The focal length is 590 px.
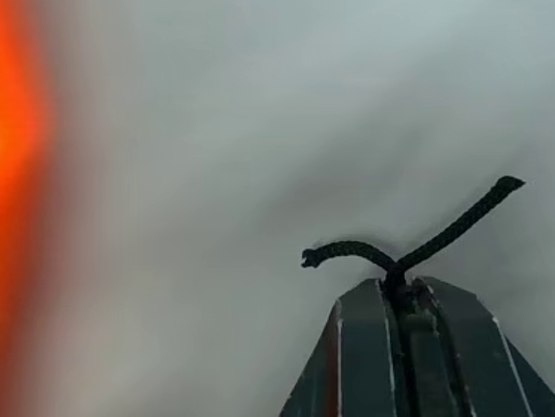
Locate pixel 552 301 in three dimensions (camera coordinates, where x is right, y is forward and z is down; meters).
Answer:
(0.046, 0.094, 0.016)

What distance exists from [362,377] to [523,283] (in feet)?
0.151

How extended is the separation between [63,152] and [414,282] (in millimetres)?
76

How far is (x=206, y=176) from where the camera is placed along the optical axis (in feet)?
0.388

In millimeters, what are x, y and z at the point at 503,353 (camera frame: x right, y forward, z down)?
(27, 66, 17)

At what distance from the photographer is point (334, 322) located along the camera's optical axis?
0.252ft

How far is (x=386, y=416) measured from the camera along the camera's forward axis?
0.060 m

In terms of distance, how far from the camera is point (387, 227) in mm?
106

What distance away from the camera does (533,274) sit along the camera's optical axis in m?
0.097

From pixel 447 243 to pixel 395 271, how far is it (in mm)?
11

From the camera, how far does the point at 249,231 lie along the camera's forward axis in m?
0.110

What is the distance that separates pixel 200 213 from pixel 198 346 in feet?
0.086

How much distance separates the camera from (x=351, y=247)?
10.5cm

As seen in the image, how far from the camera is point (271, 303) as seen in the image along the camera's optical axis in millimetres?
102

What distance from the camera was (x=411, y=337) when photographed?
0.234 ft

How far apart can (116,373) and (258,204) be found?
3.9 cm

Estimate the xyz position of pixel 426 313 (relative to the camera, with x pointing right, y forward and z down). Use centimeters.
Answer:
(2.0, 7.7, 1.4)

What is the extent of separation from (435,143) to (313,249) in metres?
0.033
